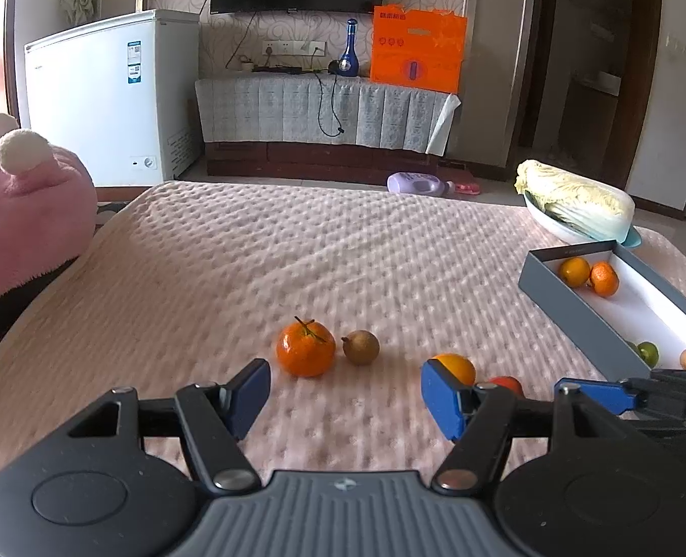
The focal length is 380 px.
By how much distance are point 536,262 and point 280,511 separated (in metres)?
0.346

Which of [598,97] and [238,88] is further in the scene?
[598,97]

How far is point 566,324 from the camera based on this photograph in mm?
301

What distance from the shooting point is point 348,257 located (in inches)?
15.17

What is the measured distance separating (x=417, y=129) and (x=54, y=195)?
1606 millimetres

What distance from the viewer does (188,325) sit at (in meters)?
0.282

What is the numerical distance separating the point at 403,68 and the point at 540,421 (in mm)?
1721

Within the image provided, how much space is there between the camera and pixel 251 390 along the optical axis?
0.120 m

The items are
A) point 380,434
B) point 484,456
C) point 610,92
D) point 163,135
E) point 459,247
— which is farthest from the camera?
point 610,92

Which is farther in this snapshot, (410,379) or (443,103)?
(443,103)

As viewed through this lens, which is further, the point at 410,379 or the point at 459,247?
the point at 459,247

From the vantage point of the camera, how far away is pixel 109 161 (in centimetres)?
149.8

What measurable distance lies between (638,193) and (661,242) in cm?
233.0

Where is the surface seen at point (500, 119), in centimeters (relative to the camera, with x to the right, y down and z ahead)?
(91.6, -92.6, 192.8)

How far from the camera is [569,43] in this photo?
8.132 ft

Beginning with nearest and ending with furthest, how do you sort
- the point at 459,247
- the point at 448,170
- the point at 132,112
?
the point at 459,247
the point at 132,112
the point at 448,170

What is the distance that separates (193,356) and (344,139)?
1579 millimetres

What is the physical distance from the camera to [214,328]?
0.285 meters

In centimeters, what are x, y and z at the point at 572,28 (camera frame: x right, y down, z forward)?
(206.5, -227.0, 237.5)

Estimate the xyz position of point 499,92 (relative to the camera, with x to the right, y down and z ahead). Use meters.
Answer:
(0.892, -1.061, 1.838)

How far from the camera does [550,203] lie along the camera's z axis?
0.494 meters

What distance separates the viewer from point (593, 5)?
2177 millimetres

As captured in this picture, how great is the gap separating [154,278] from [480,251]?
0.351 m
